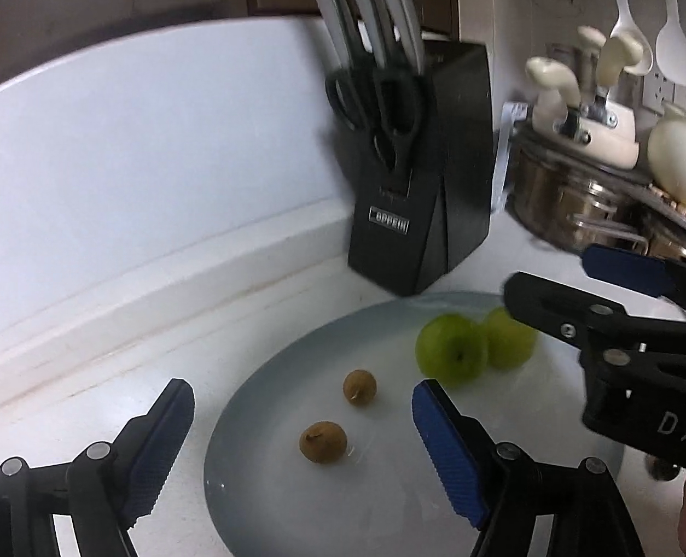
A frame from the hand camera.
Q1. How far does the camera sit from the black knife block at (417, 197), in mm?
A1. About 265 millimeters

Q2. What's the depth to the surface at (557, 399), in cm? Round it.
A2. About 21 centimeters

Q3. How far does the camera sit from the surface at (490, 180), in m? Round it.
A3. About 0.33 meters

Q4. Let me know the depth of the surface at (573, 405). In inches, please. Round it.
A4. About 8 inches

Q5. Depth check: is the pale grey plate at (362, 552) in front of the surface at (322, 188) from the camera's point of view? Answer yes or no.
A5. Yes

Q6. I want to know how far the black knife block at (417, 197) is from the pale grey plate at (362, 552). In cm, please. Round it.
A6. About 25 centimeters

